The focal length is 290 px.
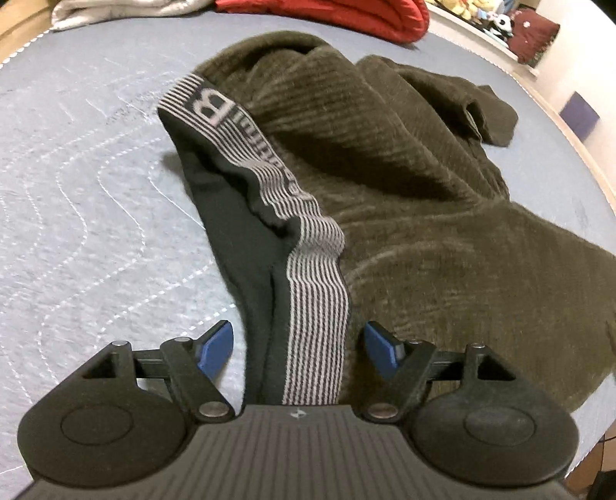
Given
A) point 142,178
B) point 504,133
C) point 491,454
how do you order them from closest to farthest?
point 491,454
point 142,178
point 504,133

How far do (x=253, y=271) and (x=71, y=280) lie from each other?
13.7cm

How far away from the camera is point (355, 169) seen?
8.58 inches

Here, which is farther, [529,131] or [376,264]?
[529,131]

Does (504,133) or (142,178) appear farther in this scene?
(504,133)

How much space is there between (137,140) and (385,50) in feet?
2.04

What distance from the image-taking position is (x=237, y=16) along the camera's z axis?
0.52 metres

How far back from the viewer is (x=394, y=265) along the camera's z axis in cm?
19.5

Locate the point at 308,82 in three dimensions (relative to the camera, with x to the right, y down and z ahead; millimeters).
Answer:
(7, -130, 185)

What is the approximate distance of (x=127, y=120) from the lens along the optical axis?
249 mm

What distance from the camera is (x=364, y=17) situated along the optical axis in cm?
55.5

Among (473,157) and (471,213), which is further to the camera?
(473,157)

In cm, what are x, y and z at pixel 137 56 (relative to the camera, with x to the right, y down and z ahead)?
(-27.5, -34.0, 33.7)

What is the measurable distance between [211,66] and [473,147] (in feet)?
1.21

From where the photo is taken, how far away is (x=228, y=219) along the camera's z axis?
0.646ft

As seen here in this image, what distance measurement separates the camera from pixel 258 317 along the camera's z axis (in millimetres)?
167

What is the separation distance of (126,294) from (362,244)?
0.17m

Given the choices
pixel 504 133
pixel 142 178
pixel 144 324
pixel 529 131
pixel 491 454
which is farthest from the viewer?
pixel 529 131

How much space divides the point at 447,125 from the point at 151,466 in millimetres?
476

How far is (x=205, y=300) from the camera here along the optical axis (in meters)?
0.18

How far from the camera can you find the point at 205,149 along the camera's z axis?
193 mm

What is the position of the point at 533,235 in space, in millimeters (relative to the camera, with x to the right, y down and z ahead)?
(257, -24, 237)

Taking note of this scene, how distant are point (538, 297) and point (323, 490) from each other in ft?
0.98
